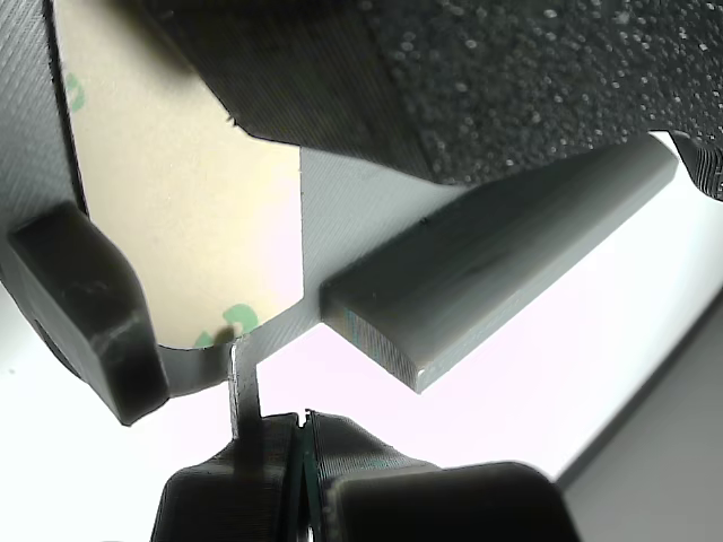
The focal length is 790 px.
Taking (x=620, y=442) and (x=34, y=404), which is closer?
(x=34, y=404)

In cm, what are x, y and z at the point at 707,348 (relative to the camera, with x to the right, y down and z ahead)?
(38.0, 6.8, 80.8)

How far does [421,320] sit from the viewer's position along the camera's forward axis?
0.12 m

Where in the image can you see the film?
(192,203)

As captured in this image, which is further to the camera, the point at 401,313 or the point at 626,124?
the point at 401,313

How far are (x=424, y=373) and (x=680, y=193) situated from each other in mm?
423

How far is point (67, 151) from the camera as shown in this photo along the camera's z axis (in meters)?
0.07

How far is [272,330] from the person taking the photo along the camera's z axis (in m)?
0.12

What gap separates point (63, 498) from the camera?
184 millimetres

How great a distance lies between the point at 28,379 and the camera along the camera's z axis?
0.16 meters

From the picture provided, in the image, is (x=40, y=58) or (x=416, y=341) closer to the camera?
(x=40, y=58)

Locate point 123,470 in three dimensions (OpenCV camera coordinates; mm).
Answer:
(-68, 49, 197)

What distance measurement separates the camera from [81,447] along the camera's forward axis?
0.18 meters

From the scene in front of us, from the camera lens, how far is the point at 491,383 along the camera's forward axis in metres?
0.38

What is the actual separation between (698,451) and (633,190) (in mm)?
689

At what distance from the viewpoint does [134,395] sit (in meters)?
0.07

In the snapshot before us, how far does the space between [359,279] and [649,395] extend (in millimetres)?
727

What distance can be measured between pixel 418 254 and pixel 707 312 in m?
0.79
